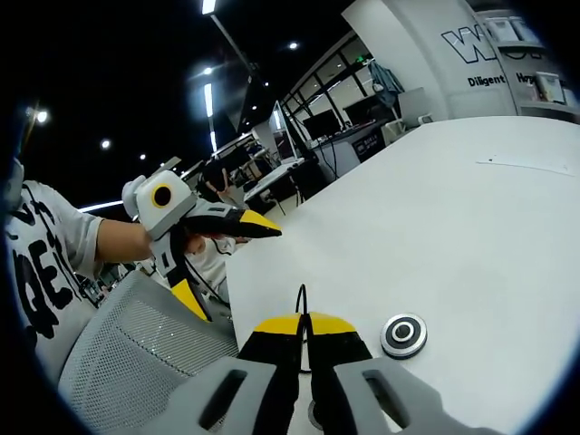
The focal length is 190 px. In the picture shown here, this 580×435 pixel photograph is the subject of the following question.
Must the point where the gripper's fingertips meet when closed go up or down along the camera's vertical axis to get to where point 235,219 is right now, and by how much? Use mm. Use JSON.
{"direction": "up", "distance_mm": 65}

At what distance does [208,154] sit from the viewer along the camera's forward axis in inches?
169.34

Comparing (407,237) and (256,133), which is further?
(256,133)

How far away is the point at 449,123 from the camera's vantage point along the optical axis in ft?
1.965

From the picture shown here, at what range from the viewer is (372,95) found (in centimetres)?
235.5

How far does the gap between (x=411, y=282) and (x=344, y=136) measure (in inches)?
83.26

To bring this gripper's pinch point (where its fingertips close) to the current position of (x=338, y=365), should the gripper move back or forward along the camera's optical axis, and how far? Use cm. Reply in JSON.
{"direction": "back", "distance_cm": 7.3}

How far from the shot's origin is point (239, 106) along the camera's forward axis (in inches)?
24.95

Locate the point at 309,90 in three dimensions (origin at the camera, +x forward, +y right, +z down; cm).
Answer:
(356.3, 23.5, -296.8)

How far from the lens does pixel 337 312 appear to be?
203 mm

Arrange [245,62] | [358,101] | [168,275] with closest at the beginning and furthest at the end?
1. [168,275]
2. [245,62]
3. [358,101]

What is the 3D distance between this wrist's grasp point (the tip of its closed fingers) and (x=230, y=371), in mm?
84

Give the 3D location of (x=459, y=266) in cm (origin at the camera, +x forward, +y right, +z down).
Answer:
(15.1, 17.6, 4.8)

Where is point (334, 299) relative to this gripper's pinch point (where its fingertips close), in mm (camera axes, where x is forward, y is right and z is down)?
(97, 40, 34)

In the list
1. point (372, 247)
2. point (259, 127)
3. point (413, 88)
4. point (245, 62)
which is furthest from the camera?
point (259, 127)

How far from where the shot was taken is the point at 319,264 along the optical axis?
0.997 ft

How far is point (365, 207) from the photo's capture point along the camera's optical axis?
1.252 feet

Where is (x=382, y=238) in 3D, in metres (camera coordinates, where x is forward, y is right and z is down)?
(0.271, 0.127, 0.025)

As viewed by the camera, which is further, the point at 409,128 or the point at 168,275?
the point at 409,128

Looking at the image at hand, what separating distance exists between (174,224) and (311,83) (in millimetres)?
4445

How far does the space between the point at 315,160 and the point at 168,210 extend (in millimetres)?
670

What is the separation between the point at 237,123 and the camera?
795 mm

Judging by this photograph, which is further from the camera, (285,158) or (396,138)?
(396,138)

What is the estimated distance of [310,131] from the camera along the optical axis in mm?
2445

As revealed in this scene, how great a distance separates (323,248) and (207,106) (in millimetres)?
3381

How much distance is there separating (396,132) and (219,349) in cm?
237.2

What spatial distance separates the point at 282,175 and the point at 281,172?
4.8 centimetres
